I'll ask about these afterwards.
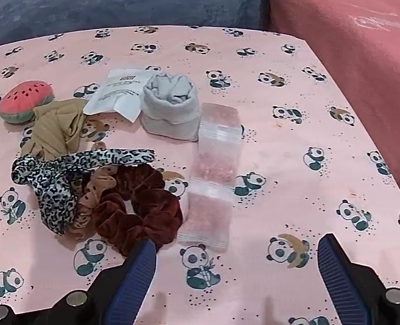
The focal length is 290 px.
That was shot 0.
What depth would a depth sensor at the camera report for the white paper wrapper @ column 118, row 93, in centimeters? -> From where the picture was taken, the white paper wrapper @ column 118, row 93 is about 27.2 centimeters away.
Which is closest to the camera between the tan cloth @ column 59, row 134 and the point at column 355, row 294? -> Between the tan cloth @ column 59, row 134 and the point at column 355, row 294, the lens is nearest to the point at column 355, row 294.
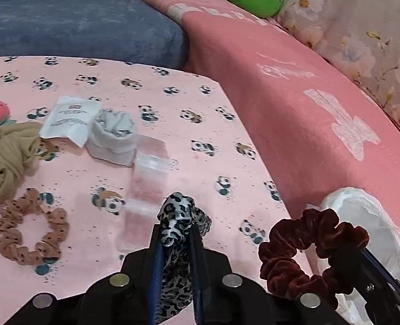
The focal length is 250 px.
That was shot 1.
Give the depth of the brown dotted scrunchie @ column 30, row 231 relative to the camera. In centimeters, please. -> From the lens, the brown dotted scrunchie @ column 30, row 231 is about 19.7 centimeters away.
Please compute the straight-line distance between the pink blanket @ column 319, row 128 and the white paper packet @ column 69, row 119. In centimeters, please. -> The real-world distance between the pink blanket @ column 319, row 128 and the white paper packet @ column 69, row 119 is approximately 45.9 centimeters.
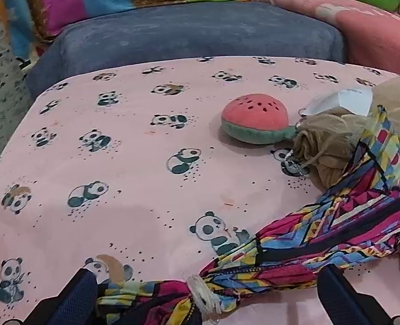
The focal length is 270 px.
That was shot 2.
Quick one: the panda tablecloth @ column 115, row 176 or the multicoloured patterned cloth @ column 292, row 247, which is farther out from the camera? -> In this photo, of the multicoloured patterned cloth @ column 292, row 247 and the panda tablecloth @ column 115, row 176, the more distant one is the panda tablecloth.
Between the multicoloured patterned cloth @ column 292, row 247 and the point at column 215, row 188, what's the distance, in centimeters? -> A straight line from the multicoloured patterned cloth @ column 292, row 247 to the point at column 215, row 188 would be 8.1 centimeters long.
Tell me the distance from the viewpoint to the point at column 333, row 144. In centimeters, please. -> From the viewpoint of this photo, the point at column 333, row 144 is 18.1 centimeters away.
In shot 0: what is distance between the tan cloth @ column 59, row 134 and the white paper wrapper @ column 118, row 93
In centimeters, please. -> Taking depth into account, the tan cloth @ column 59, row 134 and the white paper wrapper @ column 118, row 93 are 7.1 centimeters apart.
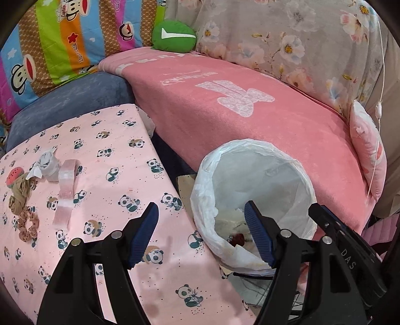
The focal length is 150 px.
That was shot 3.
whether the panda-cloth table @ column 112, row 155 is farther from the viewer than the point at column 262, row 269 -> Yes
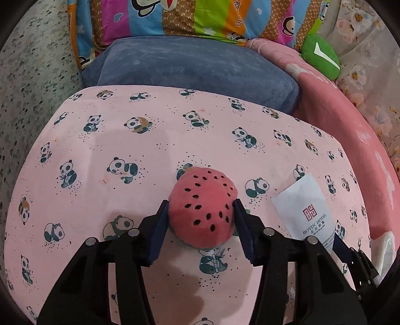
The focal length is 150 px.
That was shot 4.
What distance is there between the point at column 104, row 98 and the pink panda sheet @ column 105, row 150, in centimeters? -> In the real scene, the point at column 104, row 98 and the pink panda sheet @ column 105, row 150 are separated by 11.9 centimeters, point to point.
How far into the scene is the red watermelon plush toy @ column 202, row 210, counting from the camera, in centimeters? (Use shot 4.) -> From the lens, the red watermelon plush toy @ column 202, row 210 is about 10.1 centimeters away.
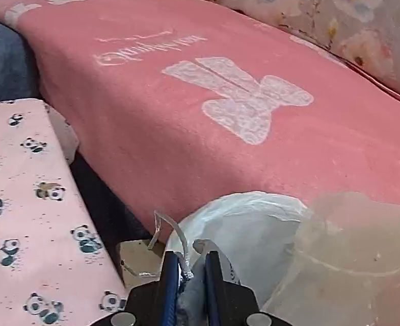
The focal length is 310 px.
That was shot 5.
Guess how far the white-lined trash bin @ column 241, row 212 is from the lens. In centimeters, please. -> Seen from the camera, the white-lined trash bin @ column 241, row 212 lies at a depth of 36.6 centimeters.
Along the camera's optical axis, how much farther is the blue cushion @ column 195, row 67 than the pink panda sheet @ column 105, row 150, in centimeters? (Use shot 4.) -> Taking the pink panda sheet @ column 105, row 150 as the reference, the blue cushion @ column 195, row 67 is farther away by 17.1 centimeters.
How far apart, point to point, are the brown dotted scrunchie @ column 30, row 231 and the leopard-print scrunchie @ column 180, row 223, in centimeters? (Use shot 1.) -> In the real scene, the brown dotted scrunchie @ column 30, row 231 and the leopard-print scrunchie @ column 180, row 223 are separated by 18.0 centimeters, point to point.
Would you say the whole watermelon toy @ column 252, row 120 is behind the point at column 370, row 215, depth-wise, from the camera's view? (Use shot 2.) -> Yes
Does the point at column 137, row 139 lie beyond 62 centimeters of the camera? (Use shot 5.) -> No
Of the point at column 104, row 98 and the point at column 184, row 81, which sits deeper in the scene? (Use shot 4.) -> Looking at the point at column 104, row 98 and the point at column 184, row 81, the one further back is the point at column 184, row 81.
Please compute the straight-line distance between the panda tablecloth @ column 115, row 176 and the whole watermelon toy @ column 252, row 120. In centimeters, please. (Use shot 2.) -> The distance of the panda tablecloth @ column 115, row 176 from the whole watermelon toy @ column 252, row 120 is about 11.6 centimeters.
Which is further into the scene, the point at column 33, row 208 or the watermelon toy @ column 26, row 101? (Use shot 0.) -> Between the point at column 33, row 208 and the watermelon toy @ column 26, row 101, the more distant from the lens is the watermelon toy @ column 26, row 101.
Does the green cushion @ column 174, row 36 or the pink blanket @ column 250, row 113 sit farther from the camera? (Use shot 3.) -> Checking the green cushion @ column 174, row 36 against the pink blanket @ column 250, row 113, the farther from the camera turns out to be the green cushion.
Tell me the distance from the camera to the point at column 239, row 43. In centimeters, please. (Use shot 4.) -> From where the picture was taken, the point at column 239, row 43 is about 63.6 centimeters away.
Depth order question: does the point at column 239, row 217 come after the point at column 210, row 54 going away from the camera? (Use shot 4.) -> No
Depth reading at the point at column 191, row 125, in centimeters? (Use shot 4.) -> The distance from the camera to the point at column 191, row 125 is 19.7 centimeters.
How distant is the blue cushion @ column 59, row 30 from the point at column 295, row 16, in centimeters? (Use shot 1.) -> The direct distance between the point at column 295, row 16 and the blue cushion @ column 59, row 30 works out to 106.4 centimeters.
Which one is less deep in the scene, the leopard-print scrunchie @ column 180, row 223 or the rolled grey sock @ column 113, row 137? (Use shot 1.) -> Of the leopard-print scrunchie @ column 180, row 223 and the rolled grey sock @ column 113, row 137, the one in front from the camera's view is the leopard-print scrunchie.
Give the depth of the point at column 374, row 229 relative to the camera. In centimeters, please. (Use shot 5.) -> From the lens, the point at column 374, row 229 is about 16.9 centimeters away.
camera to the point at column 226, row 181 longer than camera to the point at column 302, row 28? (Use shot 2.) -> No
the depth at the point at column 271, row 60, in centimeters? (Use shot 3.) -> In camera coordinates, the point at column 271, row 60 has a depth of 71.0 centimeters.
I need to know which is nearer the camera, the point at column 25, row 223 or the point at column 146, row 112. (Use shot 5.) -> Of the point at column 25, row 223 and the point at column 146, row 112, nearest the camera position is the point at column 25, row 223.
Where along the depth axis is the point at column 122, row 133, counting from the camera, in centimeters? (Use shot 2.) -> Judging by eye, the point at column 122, row 133 is 25.2 centimeters from the camera.
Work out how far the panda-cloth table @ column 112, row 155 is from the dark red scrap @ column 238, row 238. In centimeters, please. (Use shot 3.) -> Measured point to point, the panda-cloth table @ column 112, row 155 and the dark red scrap @ column 238, row 238 are 35.3 centimeters apart.
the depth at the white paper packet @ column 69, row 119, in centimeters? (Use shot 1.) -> Along the camera's viewing axis, the white paper packet @ column 69, row 119 is 26.6 centimeters out.
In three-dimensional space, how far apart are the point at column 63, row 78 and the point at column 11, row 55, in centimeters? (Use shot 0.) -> The point at column 63, row 78 and the point at column 11, row 55 are 15.9 centimeters apart.
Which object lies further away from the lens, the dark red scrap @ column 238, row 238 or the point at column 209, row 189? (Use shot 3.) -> Between the point at column 209, row 189 and the dark red scrap @ column 238, row 238, the one that lies farther from the camera is the dark red scrap @ column 238, row 238.
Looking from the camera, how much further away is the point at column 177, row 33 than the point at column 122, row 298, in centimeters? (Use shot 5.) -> How much farther the point at column 177, row 33 is than the point at column 122, row 298 from the camera: 42.6 centimeters.
